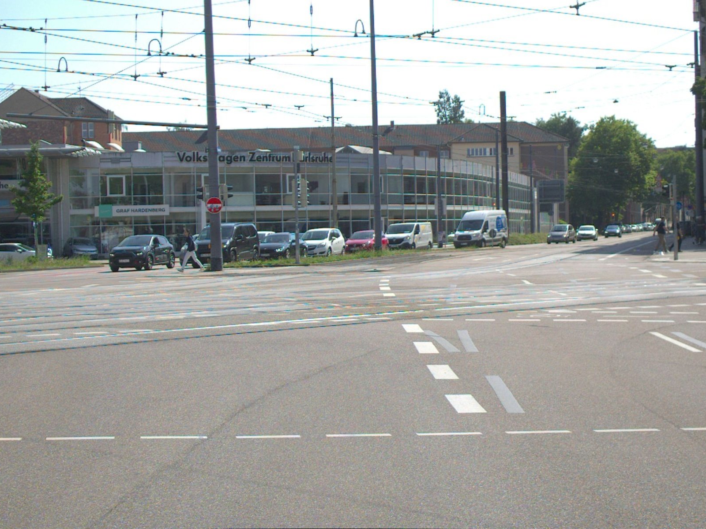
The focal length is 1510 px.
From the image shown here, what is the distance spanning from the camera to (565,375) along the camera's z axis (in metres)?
16.4

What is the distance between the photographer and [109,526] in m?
7.92

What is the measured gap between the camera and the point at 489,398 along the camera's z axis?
14.3 m

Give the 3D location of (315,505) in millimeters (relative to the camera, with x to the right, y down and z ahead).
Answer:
(-216, 1373, 8647)

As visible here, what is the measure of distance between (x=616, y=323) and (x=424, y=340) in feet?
14.0

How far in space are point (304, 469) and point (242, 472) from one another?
0.43 m

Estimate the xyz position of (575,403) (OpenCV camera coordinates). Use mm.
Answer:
(2027, 1261, 13849)

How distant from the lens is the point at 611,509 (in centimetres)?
859

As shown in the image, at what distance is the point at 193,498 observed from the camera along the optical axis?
881cm

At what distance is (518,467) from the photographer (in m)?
10.1

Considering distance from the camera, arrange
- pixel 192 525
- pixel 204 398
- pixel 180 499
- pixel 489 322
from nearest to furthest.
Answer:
pixel 192 525, pixel 180 499, pixel 204 398, pixel 489 322

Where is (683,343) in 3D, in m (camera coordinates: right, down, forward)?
(4.40, 1.04, 20.23)

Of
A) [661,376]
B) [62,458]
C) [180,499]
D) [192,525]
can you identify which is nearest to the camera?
[192,525]

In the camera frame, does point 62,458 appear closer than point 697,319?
Yes

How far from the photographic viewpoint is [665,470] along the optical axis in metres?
9.98

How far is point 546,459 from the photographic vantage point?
10.5 metres

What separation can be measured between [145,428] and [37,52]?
2064 centimetres

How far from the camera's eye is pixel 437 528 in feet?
26.2

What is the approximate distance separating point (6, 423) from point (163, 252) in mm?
50797

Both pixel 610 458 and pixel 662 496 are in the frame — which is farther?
pixel 610 458

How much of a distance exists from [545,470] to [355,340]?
10.5m

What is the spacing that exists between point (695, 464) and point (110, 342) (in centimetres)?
1152

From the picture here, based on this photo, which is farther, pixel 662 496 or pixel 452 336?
pixel 452 336
